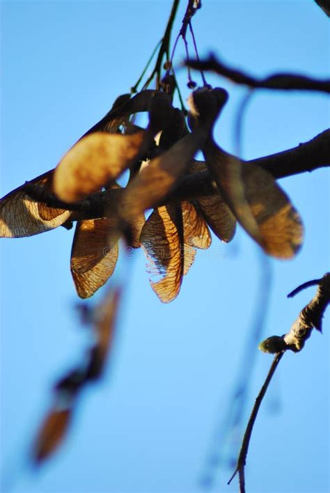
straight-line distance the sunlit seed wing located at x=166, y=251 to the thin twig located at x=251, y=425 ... 62 millimeters
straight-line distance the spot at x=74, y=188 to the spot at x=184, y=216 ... 79 millimeters
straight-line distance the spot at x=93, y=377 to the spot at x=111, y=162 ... 77 millimeters
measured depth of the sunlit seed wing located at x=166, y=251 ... 306 millimeters
